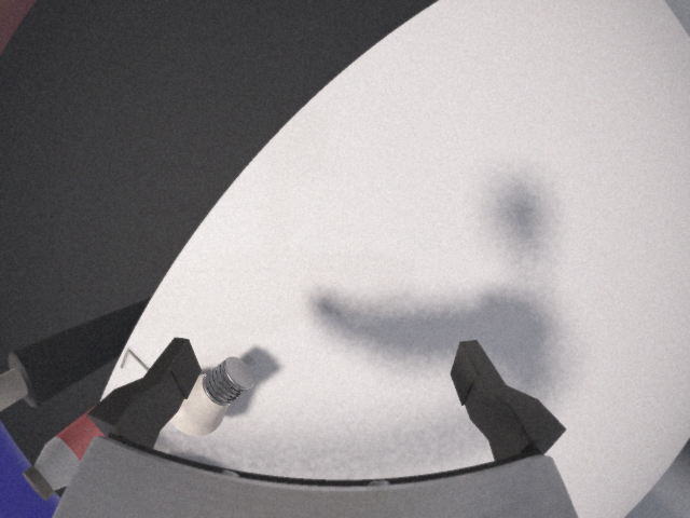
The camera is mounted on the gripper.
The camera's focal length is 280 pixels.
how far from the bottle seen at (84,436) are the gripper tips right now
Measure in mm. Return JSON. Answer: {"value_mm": 259}
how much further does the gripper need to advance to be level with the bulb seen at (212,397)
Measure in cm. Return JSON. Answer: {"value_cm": 3}
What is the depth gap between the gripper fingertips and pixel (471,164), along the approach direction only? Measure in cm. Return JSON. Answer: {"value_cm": 11}
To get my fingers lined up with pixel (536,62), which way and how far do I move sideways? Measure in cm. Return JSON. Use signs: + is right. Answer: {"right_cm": 18}
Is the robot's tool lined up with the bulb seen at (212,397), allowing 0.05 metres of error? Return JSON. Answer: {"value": false}
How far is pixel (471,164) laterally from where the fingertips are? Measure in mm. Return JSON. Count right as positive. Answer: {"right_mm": 97}
